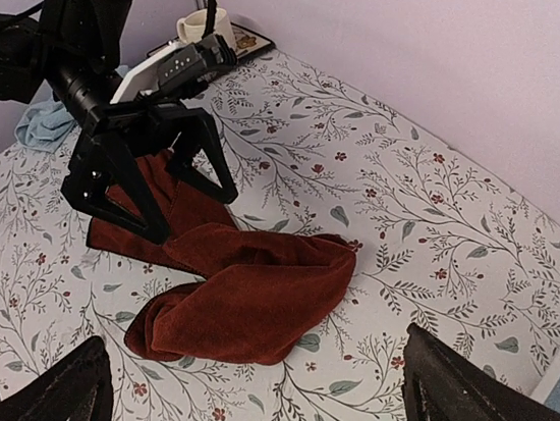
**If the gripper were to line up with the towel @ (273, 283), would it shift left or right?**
The towel @ (273, 283)? right.

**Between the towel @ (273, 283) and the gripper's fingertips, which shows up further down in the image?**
In the image, the gripper's fingertips appear further down.

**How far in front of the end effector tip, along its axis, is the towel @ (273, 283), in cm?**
I'd say 17.5 cm.

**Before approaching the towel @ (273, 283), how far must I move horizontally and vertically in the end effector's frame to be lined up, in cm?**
Move 1.8 cm to the right and 12.9 cm down.

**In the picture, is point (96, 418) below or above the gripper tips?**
In the picture, point (96, 418) is below the gripper tips.

